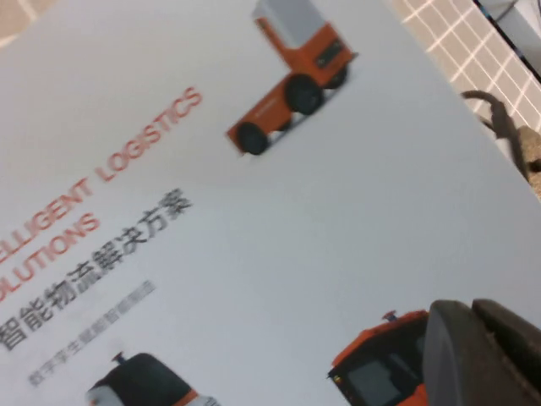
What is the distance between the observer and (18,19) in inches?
11.50

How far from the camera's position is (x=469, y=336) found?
92mm

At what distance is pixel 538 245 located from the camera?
0.190m

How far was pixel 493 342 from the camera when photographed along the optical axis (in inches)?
3.56

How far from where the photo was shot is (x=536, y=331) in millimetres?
95

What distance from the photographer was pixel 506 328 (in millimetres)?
96

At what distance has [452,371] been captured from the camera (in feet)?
0.281

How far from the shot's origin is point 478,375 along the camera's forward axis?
8.0cm

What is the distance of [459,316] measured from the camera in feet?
0.330
